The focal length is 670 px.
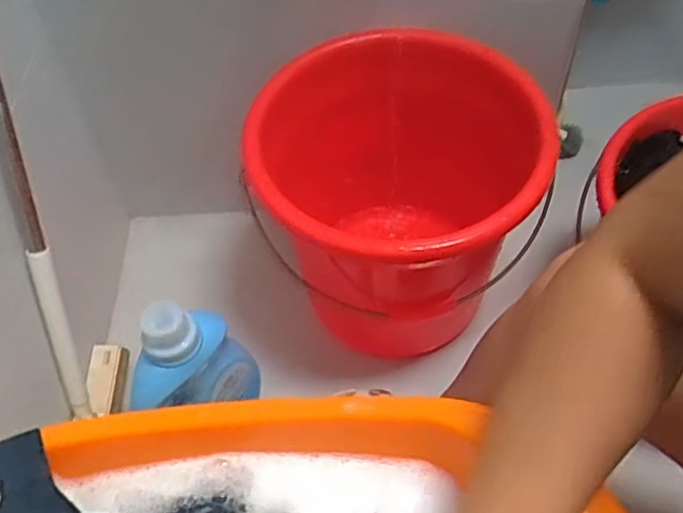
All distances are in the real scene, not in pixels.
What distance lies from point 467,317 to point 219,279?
1.685ft

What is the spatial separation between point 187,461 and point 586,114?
2.944 feet

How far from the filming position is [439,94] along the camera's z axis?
0.955 m

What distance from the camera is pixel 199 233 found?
1246 mm

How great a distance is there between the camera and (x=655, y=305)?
33.1 centimetres

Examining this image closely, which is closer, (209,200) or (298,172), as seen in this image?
(298,172)

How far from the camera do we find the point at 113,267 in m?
1.273

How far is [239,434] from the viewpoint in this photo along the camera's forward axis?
1.612 ft

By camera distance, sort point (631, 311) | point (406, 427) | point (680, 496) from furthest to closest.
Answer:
point (680, 496)
point (406, 427)
point (631, 311)

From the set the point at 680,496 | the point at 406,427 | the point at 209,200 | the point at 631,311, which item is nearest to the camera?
the point at 631,311

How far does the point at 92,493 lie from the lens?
19.80 inches

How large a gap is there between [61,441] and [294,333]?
0.754 m

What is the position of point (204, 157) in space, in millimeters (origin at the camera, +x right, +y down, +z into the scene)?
(-249, -179, 1222)

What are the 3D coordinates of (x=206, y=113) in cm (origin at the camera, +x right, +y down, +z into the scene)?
(-22.5, -23.9, 112.5)

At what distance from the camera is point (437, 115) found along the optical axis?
3.268 ft

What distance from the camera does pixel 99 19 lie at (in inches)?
36.08

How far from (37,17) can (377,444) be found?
0.770 meters

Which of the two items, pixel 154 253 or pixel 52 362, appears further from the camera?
pixel 154 253

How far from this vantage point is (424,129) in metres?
1.017

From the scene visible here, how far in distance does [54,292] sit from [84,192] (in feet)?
1.429

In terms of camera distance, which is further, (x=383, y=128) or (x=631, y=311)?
(x=383, y=128)

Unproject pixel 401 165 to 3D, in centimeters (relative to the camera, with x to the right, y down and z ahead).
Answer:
(9.5, -14.4, 107.0)

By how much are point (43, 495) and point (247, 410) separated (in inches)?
5.57
